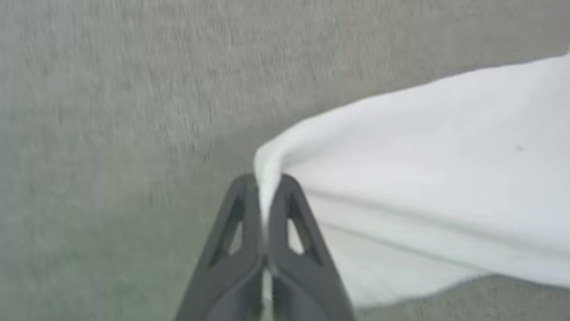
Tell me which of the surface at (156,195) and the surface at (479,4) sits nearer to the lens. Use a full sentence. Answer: The nearer to the camera, of the surface at (156,195) and the surface at (479,4), is the surface at (156,195).
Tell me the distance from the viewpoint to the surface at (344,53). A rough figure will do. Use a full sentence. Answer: The camera sees the surface at (344,53) at a depth of 0.19 m.
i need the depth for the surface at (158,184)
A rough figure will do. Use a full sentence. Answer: The scene depth at the surface at (158,184) is 0.16 m.
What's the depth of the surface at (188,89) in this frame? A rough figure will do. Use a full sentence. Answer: From where the picture was taken, the surface at (188,89) is about 0.17 m away.
